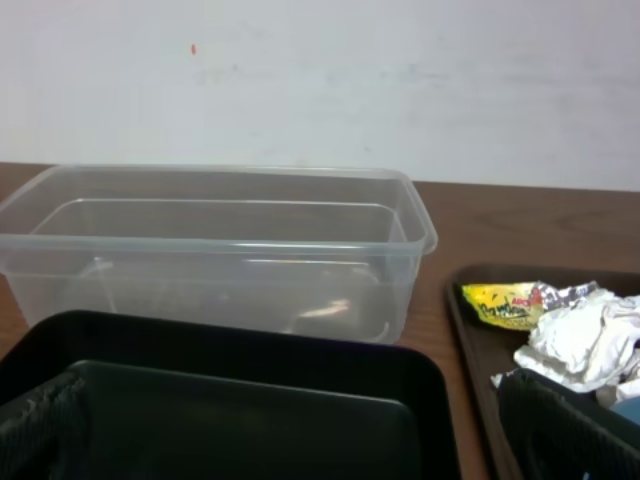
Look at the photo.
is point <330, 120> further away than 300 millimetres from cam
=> Yes
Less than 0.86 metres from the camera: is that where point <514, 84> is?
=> Yes
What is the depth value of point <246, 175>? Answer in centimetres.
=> 38.6 centimetres
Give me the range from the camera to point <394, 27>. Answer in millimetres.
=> 520 millimetres
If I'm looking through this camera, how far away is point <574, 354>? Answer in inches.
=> 11.4 inches
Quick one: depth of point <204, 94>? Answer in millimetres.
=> 571 millimetres
